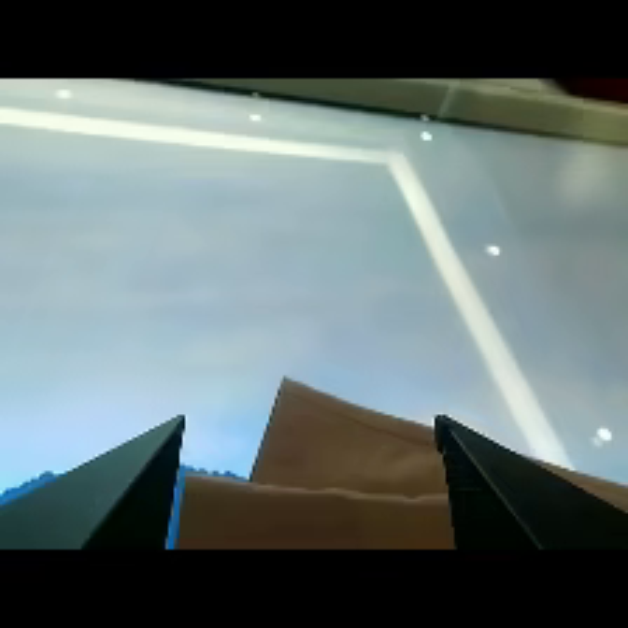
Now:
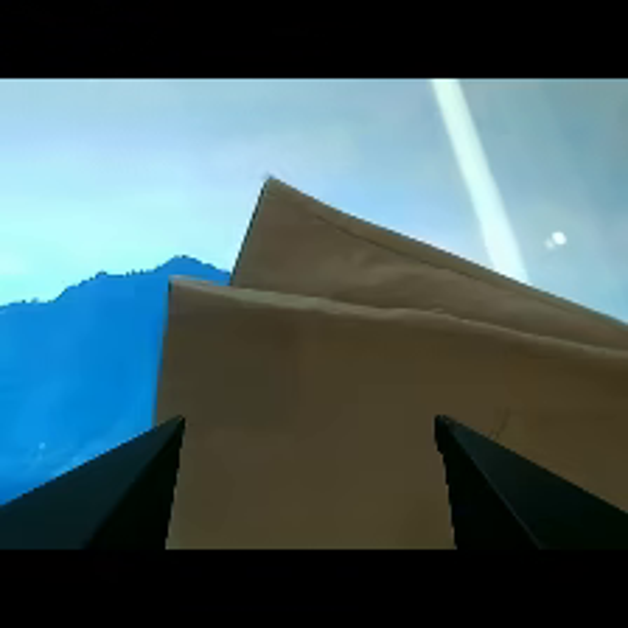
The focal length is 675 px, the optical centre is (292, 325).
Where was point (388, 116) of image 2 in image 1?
[360, 300]
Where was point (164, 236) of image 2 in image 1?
[118, 422]
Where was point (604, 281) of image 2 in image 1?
[613, 453]
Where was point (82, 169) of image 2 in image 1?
[41, 360]
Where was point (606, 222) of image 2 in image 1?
[607, 392]
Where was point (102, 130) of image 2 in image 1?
[66, 324]
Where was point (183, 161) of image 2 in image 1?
[146, 349]
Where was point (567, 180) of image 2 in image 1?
[557, 353]
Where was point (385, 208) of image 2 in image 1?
[359, 387]
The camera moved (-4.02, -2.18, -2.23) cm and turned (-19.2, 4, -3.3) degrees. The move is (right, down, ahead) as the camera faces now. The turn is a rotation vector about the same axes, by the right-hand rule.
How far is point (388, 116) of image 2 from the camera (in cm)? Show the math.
In image 1: (360, 300)
Lens distortion: small
With the camera's turn undone = (360, 300) rotated by (19.2, -4, 3.3) degrees = (324, 65)
Parallax in x = 324 − 388 = -64 px
Pixels from centre = 324 − 292 = 32 px
Depth = (focal length × move right − pixels from centre × move ahead) / parallax = (675 × (-4.02) − 32 × (-2.23)) / (-64) = (-2713.5 − (-71.36)) / (-64) = -2642.14 / (-64) = 41.3 cm
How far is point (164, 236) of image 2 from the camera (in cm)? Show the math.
In image 1: (118, 422)
Lens distortion: small
With the camera's turn undone = (118, 422) rotated by (19.2, -4, 3.3) degrees = (65, 181)
Parallax in x = 65 − 164 = -99 px
Pixels from centre = 65 − 292 = -227 px
Depth = (focal length × move right − pixels from centre × move ahead) / parallax = (675 × (-4.02) − (-227) × (-2.23)) / (-99) = (-2713.5 − 506.21) / (-99) = -3219.71 / (-99) = 32.5 cm
